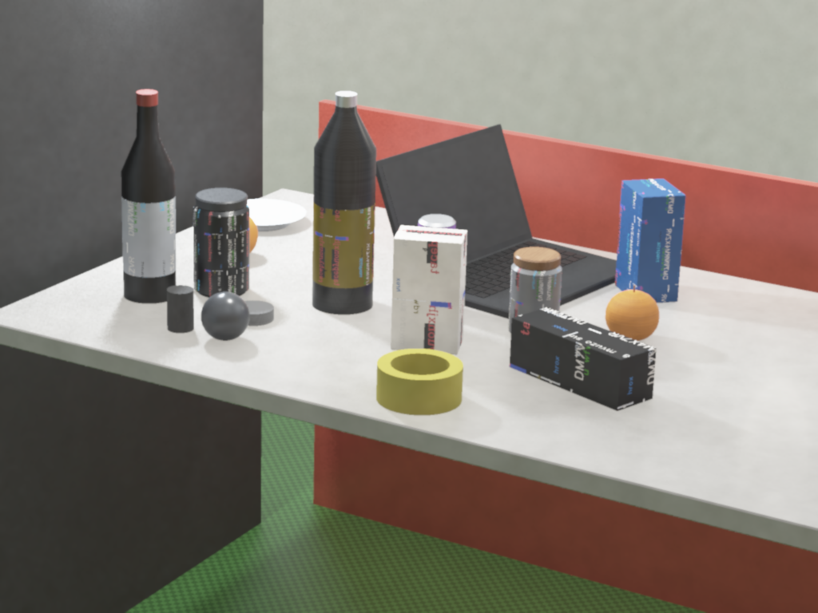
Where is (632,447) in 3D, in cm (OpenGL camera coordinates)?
(27.2, -17.2, -251.2)

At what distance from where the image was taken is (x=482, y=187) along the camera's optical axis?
3181 mm

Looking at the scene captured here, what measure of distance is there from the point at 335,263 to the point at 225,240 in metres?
0.17

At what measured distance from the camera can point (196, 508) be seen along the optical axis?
3.56 m

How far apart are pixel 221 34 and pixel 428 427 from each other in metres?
1.04

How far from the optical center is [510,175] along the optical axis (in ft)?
10.61

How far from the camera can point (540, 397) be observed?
265.7 centimetres

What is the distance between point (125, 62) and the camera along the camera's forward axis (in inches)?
123.54

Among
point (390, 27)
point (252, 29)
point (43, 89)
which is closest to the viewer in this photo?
point (43, 89)

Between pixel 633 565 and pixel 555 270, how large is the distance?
88.3 cm

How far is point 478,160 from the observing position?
3.19 metres

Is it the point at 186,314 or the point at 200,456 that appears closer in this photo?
the point at 186,314

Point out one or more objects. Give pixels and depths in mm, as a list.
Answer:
- jar (534, 281): 2811 mm
- bottle (148, 210): 2901 mm

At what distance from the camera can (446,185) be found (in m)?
3.12

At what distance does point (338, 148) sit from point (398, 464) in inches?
39.64

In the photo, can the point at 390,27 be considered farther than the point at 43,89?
Yes

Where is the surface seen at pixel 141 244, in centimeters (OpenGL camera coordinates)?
(-37.8, 8.8, -291.8)

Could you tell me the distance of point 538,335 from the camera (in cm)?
269.7
